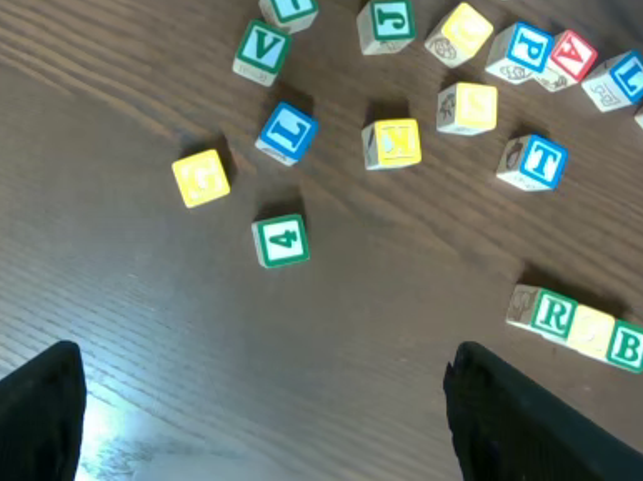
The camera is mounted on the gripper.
[INFO] gripper advance to level with the green cube at <282, 247>: 226 mm
[INFO] left or right from the jaws to the yellow cube at <197, 170>: Left
[INFO] forward fingertip travel left to the yellow block at <593, 323>: 222 mm
